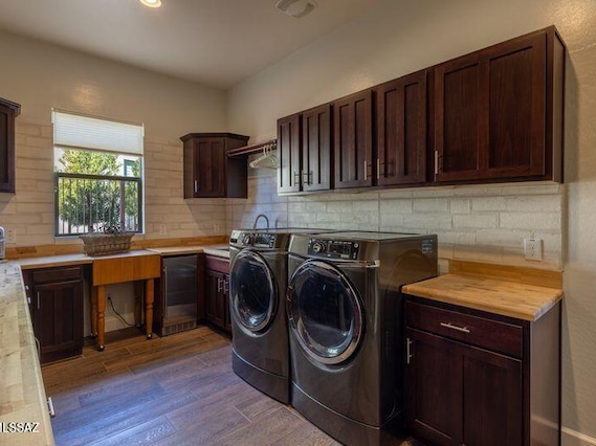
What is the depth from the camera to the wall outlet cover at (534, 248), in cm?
190.7
